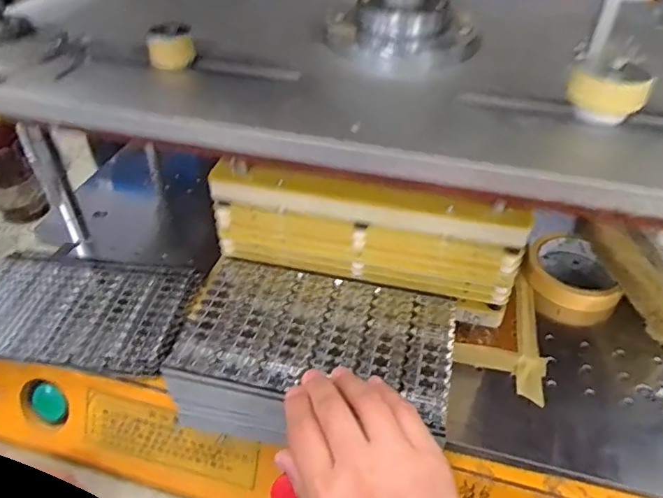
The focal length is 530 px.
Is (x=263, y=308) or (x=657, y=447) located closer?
(x=263, y=308)

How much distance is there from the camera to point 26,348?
1.446 feet

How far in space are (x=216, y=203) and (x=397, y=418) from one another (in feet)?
0.757

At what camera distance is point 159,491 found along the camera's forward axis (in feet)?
1.499

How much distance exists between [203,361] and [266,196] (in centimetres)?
13.5

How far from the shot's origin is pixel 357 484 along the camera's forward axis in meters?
0.267

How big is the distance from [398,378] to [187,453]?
197mm

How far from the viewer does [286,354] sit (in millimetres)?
374

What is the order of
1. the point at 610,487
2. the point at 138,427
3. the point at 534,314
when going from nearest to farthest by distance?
the point at 610,487 < the point at 138,427 < the point at 534,314

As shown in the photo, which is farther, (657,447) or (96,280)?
(657,447)

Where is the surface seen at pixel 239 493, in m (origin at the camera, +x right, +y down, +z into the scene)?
(-0.077, 0.203, 0.437)

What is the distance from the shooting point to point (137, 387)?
17.15 inches

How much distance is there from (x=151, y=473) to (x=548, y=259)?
0.443 metres

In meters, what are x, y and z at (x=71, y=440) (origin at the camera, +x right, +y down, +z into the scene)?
(-0.228, 0.168, 0.461)

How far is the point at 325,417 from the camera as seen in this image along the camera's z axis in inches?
11.92

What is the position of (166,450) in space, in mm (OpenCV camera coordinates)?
(-138, 168, 440)

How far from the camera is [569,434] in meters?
0.609

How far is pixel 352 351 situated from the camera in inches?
14.76

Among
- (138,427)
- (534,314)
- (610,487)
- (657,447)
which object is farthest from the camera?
(657,447)

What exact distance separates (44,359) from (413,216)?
0.326 meters

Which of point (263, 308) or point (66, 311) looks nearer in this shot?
point (263, 308)

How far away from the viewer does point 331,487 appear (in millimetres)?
274

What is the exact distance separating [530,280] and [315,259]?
0.739 ft
